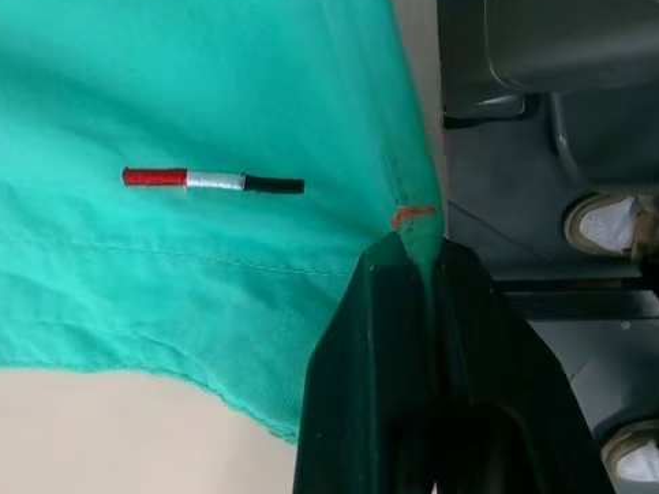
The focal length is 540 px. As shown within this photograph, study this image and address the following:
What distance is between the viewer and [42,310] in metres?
0.14

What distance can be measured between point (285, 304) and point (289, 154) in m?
0.03

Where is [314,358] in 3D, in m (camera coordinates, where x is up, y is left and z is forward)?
(-0.014, 0.002, 0.071)

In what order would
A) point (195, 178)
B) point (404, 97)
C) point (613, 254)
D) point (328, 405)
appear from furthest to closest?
point (613, 254) → point (195, 178) → point (404, 97) → point (328, 405)

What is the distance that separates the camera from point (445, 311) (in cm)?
7.0

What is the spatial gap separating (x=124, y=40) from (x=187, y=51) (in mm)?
15

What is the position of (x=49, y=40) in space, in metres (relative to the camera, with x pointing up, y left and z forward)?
(0.046, 0.062, 0.119)

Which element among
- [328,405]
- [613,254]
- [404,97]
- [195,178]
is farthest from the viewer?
[613,254]

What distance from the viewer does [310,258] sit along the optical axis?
11.0cm

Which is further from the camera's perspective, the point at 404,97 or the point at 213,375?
the point at 213,375

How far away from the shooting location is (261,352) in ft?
0.37

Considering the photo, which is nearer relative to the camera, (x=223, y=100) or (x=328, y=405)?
(x=328, y=405)

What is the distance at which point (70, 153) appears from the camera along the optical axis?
121mm

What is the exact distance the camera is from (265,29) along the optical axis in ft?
0.34

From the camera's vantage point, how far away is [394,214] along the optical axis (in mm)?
85

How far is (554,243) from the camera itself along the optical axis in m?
0.76

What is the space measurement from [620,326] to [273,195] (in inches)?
30.59

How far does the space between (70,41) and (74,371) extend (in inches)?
3.16

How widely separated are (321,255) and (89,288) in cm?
6.0

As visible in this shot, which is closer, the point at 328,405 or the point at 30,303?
the point at 328,405

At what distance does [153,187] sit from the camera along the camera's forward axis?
11.7 cm

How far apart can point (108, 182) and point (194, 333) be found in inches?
1.53

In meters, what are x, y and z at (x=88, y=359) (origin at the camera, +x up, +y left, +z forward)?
(-0.027, 0.058, 0.134)
